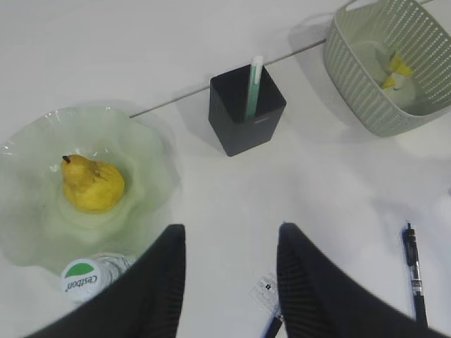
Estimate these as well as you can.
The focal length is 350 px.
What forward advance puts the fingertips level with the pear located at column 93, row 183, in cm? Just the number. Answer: 26.8
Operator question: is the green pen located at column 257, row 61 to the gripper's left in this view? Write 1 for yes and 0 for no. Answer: 0
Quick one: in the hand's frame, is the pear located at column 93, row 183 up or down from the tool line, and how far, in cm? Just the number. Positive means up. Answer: -10.3
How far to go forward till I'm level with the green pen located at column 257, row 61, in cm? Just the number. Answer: 35.6
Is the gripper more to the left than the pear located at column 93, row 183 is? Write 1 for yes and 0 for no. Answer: 0
